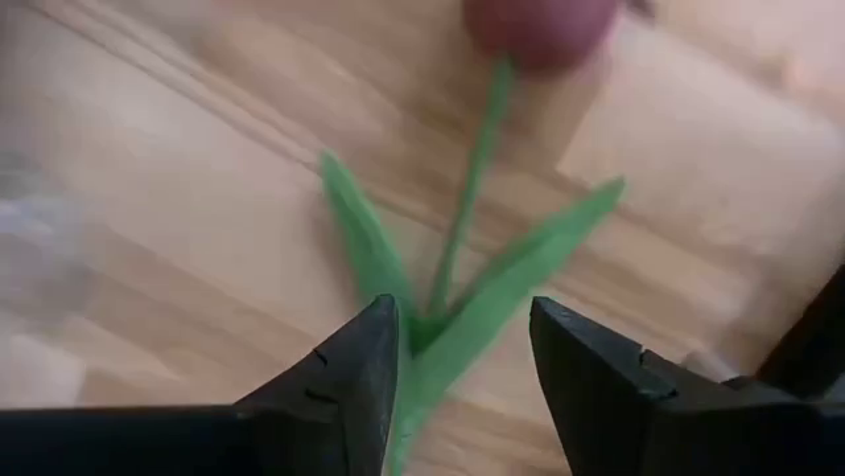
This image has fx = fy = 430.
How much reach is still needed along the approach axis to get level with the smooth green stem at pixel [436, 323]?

0.024 m.

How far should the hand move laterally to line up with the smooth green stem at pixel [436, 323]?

Left: 0.009 m.

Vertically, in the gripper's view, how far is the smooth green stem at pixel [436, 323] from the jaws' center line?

Down: 0.018 m.

